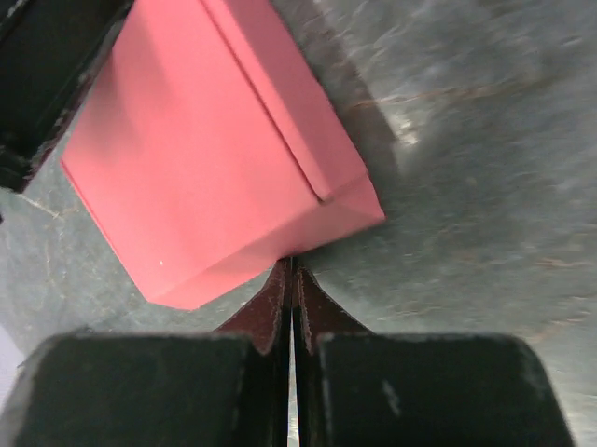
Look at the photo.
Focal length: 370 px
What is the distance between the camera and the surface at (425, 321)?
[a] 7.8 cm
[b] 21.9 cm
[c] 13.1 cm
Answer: c
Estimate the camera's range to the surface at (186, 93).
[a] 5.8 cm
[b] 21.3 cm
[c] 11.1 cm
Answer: c
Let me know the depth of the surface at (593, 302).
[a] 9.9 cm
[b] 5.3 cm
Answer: a
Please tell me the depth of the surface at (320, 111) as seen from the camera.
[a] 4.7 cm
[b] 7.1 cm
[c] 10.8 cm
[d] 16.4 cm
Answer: c
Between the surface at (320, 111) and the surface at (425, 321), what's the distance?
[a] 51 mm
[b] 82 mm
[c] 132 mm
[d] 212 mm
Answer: b
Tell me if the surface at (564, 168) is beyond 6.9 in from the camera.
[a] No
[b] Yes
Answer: a
